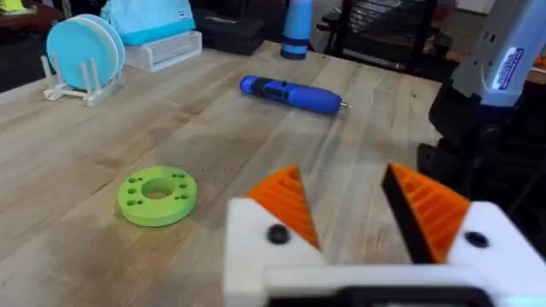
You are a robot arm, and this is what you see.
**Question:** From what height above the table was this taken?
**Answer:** about 28.7 centimeters

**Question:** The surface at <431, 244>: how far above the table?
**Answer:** about 22.0 centimeters

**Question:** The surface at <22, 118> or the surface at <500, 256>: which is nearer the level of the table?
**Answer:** the surface at <22, 118>

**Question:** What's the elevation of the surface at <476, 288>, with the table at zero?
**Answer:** about 22.6 centimeters

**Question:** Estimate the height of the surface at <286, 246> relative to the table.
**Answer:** about 21.8 centimeters

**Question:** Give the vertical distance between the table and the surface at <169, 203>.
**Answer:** about 2.0 centimeters

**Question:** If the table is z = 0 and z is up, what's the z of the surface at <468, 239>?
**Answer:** about 22.4 centimeters

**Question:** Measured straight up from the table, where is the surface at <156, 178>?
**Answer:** about 2.0 centimeters

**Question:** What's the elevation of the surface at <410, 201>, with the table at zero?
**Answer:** about 21.7 centimeters

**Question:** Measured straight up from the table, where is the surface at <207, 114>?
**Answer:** about 0.0 centimeters

